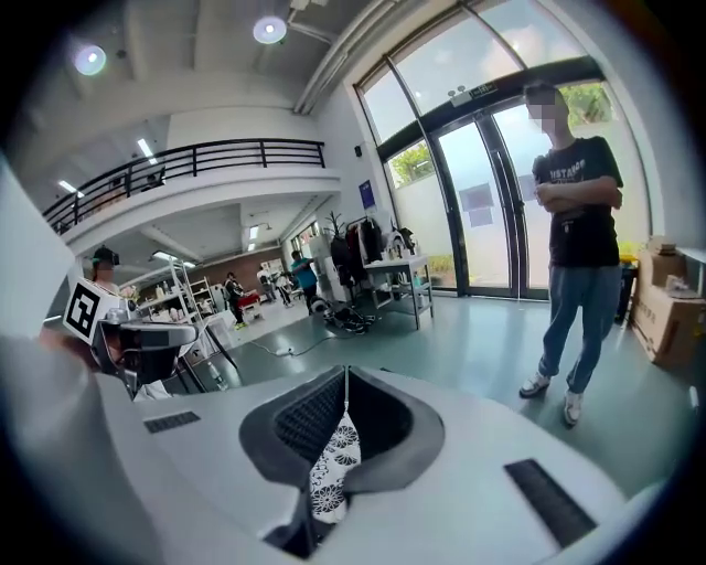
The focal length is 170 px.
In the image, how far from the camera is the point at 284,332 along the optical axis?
254.3 centimetres

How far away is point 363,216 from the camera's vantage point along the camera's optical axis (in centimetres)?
287.9

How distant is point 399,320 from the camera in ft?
6.698

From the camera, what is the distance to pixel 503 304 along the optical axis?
1602 millimetres

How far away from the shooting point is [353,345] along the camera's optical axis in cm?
174.6

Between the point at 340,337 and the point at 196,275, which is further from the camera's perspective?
the point at 196,275

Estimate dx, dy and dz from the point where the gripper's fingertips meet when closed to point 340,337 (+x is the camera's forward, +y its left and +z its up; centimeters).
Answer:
(189.6, 12.1, -57.9)

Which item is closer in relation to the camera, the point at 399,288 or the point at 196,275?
the point at 399,288

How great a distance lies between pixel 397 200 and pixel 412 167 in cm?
57.7

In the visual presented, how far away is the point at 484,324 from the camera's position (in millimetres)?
1395

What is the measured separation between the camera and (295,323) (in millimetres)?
2862

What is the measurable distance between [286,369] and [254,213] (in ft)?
11.937

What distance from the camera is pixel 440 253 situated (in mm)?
2275

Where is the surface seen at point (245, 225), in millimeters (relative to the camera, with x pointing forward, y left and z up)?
(3575, 2579, 1477)

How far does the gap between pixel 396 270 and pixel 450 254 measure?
108.2 cm

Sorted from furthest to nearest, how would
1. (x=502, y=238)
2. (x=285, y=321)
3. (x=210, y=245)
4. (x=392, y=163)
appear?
(x=210, y=245), (x=285, y=321), (x=392, y=163), (x=502, y=238)

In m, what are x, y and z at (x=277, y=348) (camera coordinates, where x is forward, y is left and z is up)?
(2.066, 0.983, -0.838)

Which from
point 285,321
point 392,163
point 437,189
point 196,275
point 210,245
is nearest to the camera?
point 437,189

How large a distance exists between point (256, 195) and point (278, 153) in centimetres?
111.9

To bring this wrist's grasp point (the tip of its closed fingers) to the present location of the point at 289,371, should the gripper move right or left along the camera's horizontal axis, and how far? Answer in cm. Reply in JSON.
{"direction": "left", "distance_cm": 60.6}

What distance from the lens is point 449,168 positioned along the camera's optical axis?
1747 mm

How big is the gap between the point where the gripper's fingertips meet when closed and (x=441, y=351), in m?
1.502

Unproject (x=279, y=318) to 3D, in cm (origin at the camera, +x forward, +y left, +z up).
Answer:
(381.0, 171.1, -78.5)

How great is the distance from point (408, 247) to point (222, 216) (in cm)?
371.8

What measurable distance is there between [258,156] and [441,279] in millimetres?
3837

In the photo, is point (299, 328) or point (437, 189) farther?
point (299, 328)

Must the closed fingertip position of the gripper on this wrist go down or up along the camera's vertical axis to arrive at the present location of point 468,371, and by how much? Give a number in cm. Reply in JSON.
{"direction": "down", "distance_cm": 56.0}
